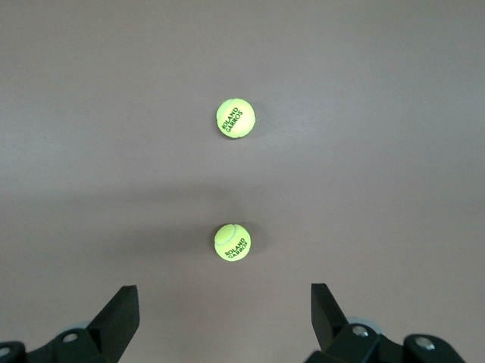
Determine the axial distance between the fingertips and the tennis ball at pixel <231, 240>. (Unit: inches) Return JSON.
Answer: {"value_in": 14}
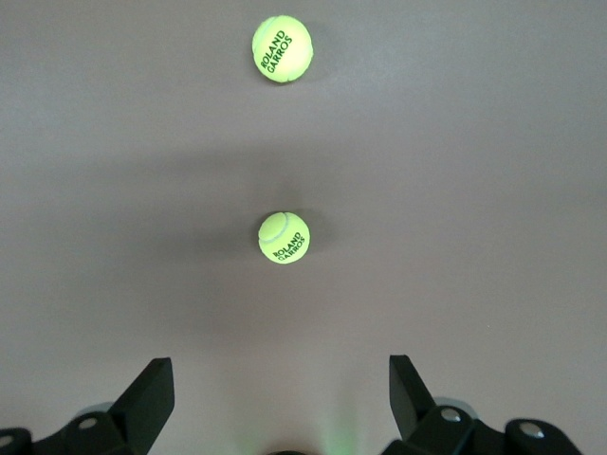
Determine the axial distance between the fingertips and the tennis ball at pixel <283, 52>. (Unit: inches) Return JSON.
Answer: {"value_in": 10}
